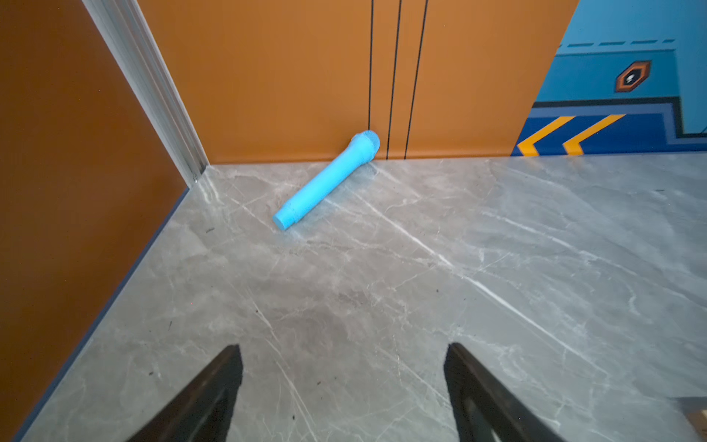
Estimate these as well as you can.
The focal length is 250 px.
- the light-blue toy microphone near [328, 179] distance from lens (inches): 14.8
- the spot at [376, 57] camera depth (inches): 14.9
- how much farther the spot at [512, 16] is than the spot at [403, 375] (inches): 4.7
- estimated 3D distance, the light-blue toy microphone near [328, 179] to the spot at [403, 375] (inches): 10.0
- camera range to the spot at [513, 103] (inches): 16.8
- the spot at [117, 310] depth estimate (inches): 10.7
